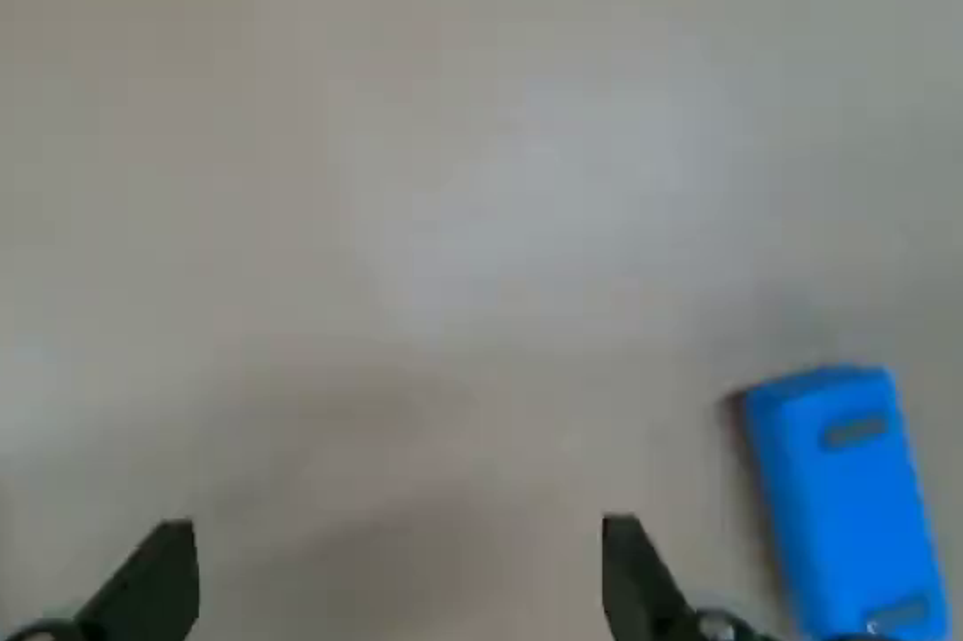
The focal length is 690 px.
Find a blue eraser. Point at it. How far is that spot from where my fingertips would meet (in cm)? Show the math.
Where the fingertips would meet: at (405, 521), depth ~ 15.6 cm
Blue eraser: at (825, 427), depth ~ 27.3 cm
Forward = object depth - fingertip depth = 27.3 - 15.6 = 11.7 cm
Right of the fingertips ~ 16.1 cm
Down from the fingertips ~ 0.4 cm
Total distance = sqrt(forward**2 + right**2 + down**2) = sqrt(11.7**2 + 16.1**2 + 0.4**2) = 19.9 cm
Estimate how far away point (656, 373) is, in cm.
30.5
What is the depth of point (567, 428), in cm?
30.4
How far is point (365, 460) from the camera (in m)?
0.30
